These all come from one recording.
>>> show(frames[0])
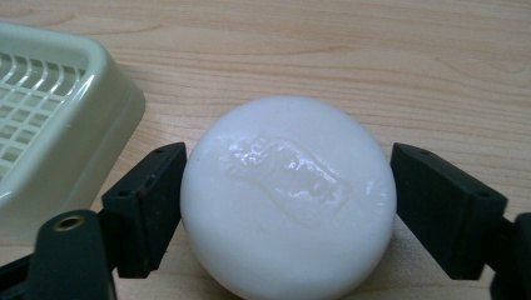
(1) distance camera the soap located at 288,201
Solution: 2.9 inches
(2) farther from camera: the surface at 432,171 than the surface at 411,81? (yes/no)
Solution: No
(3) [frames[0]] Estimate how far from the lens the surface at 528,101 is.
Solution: 5.0 inches
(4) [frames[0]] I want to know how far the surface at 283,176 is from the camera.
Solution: 2.9 inches
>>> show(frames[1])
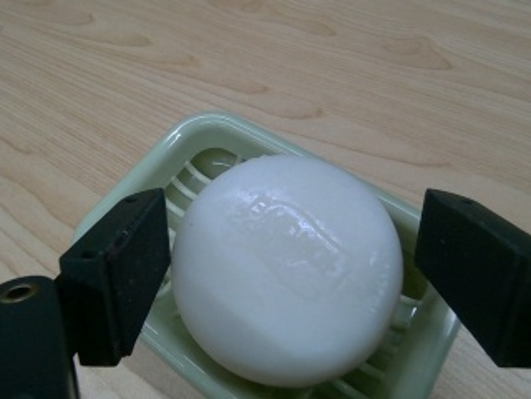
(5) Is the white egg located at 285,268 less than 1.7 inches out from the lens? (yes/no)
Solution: No
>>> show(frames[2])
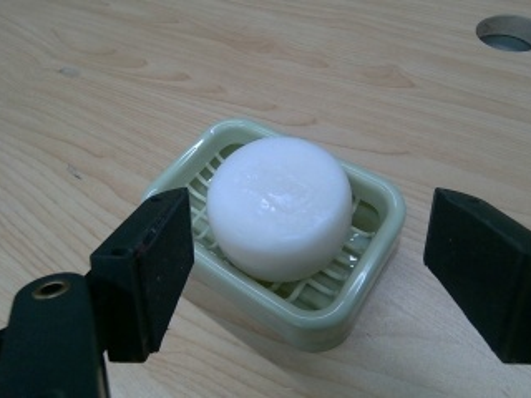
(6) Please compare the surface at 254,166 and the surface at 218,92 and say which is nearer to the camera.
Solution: The surface at 254,166
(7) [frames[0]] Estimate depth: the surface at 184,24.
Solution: 6.6 inches
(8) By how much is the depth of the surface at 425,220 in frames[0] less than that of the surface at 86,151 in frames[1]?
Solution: 4.2 inches
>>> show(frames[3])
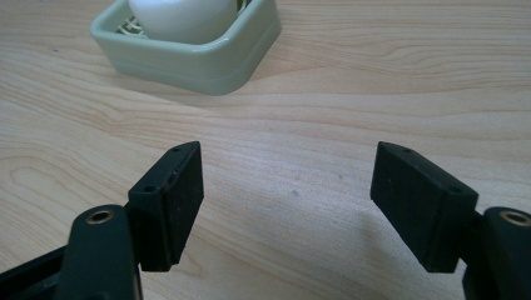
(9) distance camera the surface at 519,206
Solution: 4.3 inches
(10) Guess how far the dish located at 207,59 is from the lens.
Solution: 6.0 inches
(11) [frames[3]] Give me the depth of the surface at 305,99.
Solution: 6.3 inches
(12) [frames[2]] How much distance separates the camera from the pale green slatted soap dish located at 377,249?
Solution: 6.1 inches
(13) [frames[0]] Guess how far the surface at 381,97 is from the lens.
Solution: 5.3 inches
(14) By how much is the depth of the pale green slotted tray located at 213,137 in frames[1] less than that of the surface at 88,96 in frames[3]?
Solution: 2.2 inches
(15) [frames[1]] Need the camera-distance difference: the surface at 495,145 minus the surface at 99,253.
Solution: 4.1 inches
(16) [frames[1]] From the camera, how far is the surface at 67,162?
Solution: 7.1 inches
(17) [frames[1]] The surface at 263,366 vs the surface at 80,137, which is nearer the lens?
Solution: The surface at 263,366
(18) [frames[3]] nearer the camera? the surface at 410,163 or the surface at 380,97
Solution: The surface at 410,163
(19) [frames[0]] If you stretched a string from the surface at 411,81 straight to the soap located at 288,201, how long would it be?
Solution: 4.1 inches
